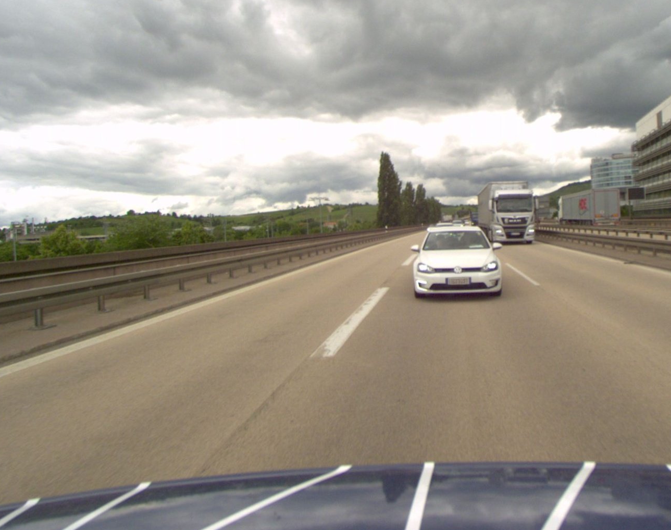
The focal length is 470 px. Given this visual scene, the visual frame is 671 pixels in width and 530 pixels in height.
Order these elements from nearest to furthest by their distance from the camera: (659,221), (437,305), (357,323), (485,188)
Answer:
(357,323), (437,305), (485,188), (659,221)

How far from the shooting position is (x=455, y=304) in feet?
31.2

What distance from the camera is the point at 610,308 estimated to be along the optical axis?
26.0ft

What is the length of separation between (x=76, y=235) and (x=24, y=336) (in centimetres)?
6949

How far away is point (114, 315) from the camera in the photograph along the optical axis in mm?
10212

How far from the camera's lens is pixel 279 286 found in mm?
13706

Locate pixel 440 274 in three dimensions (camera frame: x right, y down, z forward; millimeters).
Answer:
(2055, 181, 8819)

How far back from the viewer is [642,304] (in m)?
8.10

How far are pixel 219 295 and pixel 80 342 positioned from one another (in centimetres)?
438

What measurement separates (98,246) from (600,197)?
61242mm

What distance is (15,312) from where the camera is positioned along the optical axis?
7.67 metres

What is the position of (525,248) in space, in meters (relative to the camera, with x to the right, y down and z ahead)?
(10.42, -0.82, 24.17)

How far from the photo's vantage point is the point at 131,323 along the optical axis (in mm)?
9281

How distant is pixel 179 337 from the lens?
8.12m

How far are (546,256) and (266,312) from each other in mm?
13704

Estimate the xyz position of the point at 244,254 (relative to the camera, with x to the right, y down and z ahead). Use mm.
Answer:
(-3008, -434, 18032)

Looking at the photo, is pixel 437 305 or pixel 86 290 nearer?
pixel 437 305

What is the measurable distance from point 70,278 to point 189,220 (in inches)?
2567

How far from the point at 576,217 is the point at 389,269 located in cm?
3987

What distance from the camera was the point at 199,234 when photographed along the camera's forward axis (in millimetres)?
72426

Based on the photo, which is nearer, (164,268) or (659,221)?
(164,268)

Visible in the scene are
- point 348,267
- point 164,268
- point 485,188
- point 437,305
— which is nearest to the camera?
point 437,305

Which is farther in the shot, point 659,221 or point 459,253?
point 659,221
